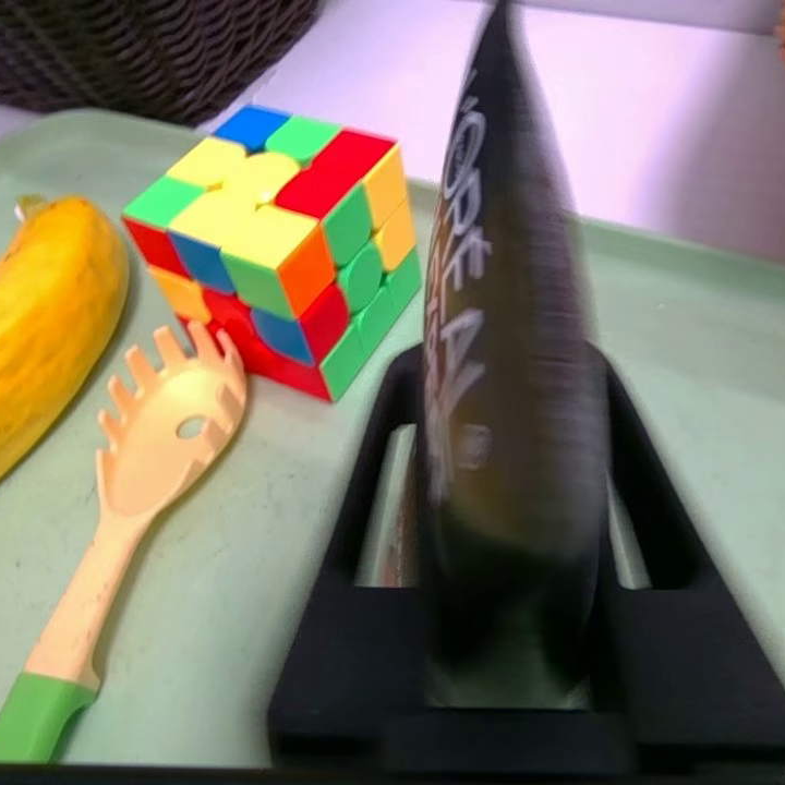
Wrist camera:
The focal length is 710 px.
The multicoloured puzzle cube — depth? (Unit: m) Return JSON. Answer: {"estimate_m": 0.18}
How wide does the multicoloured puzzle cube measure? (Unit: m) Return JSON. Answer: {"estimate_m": 0.08}
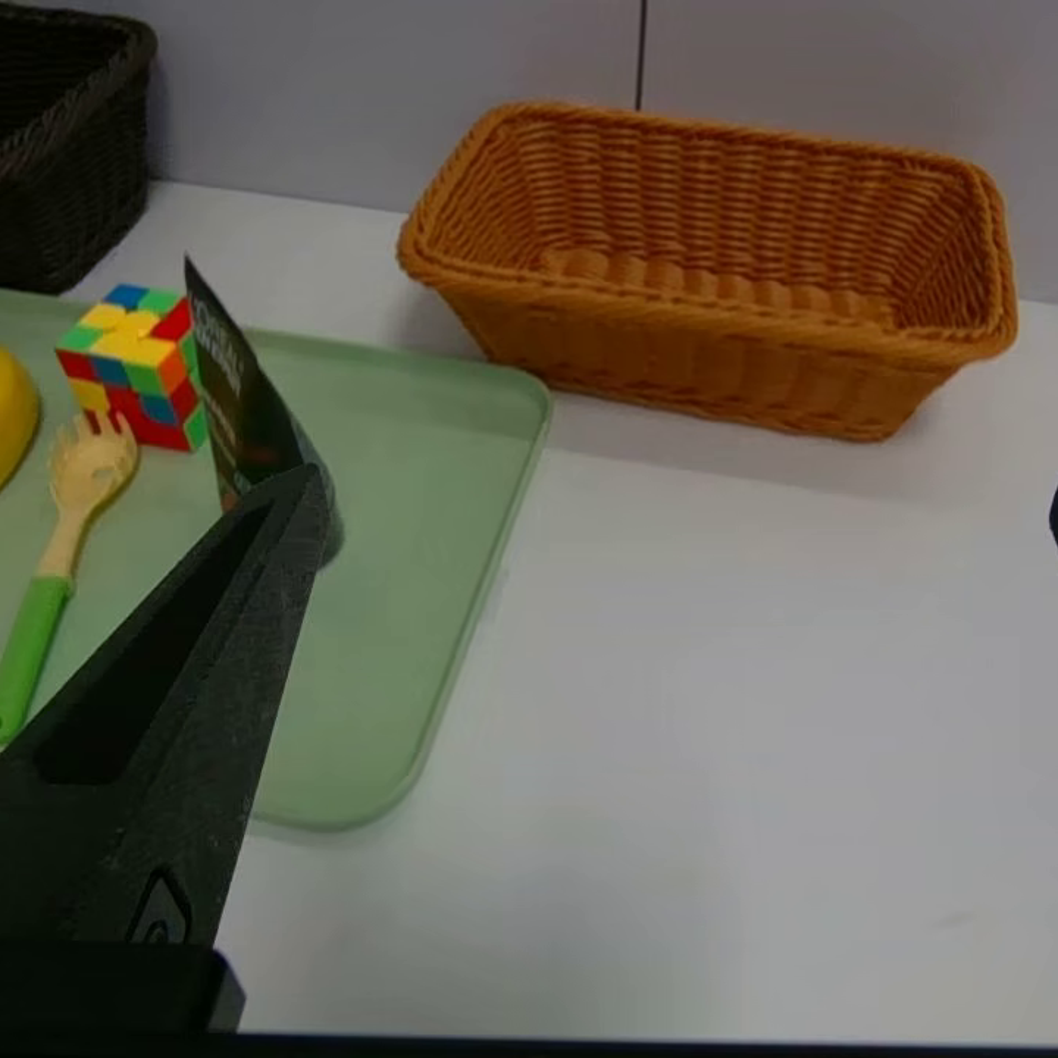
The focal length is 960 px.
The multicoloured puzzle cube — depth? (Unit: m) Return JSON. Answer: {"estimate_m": 0.43}
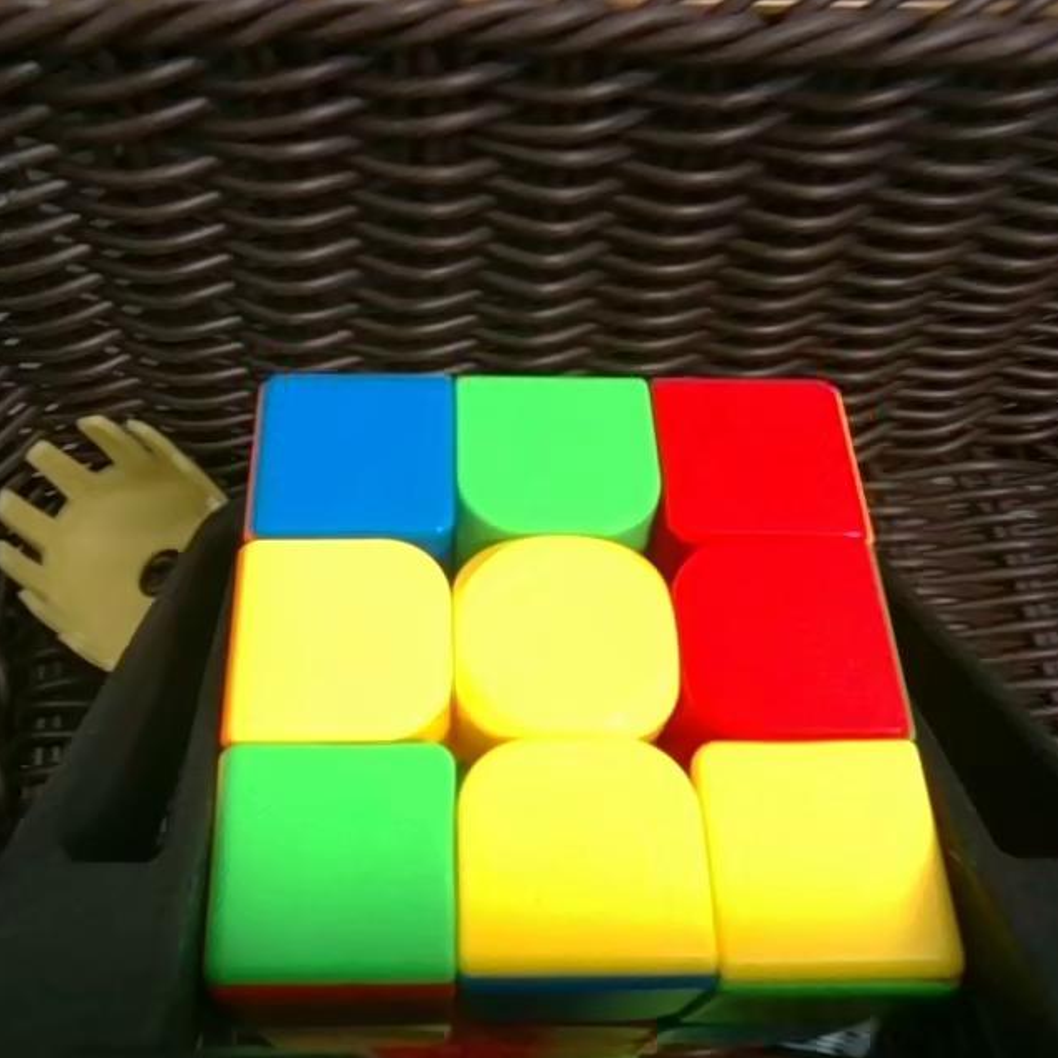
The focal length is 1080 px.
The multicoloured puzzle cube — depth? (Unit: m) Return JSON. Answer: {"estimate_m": 0.09}
